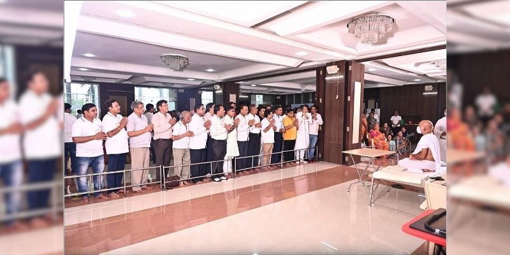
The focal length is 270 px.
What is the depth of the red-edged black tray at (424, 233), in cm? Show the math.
Edges: (402, 226), (445, 245)
Actual span ≈ 25.4 cm
Span in the image = √((445 − 402)² + (245 − 226)²) = 47 px
Distance from the camera = focal length × actual span / span in the image = 270 × 25.4 / 47 = 145.9 cm
